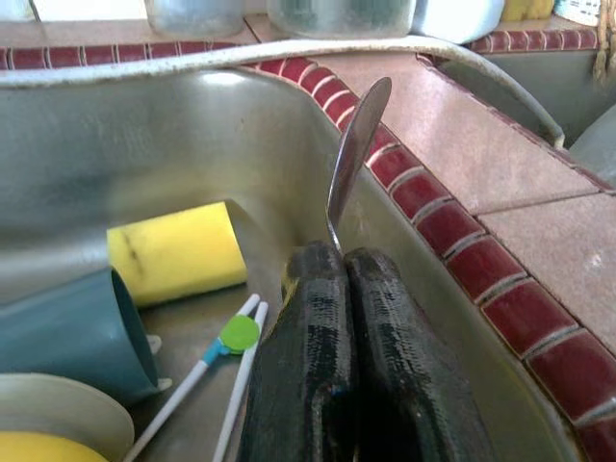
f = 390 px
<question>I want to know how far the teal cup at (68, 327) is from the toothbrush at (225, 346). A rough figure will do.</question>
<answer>My estimate is 10 cm.</answer>
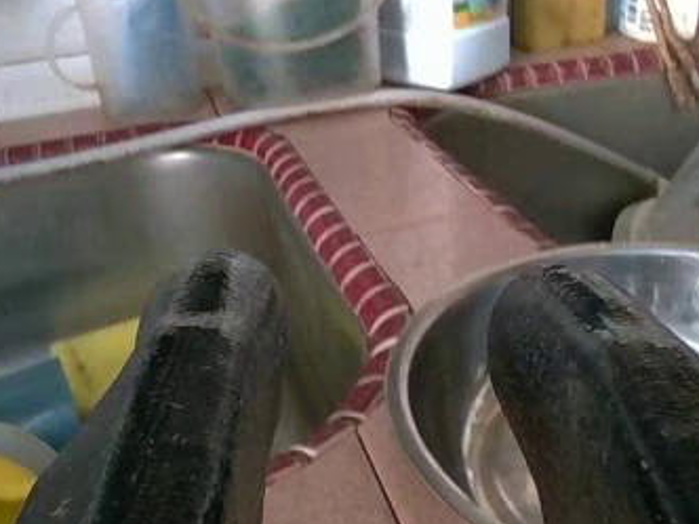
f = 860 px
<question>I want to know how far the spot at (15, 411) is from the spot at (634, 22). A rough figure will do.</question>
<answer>My estimate is 48 cm.</answer>
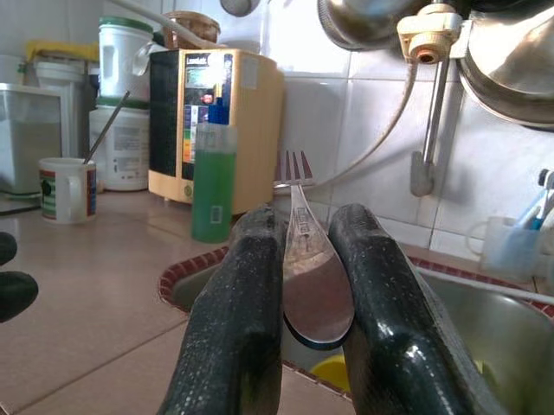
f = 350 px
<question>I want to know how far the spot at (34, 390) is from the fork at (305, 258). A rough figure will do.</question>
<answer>My estimate is 23 cm.</answer>
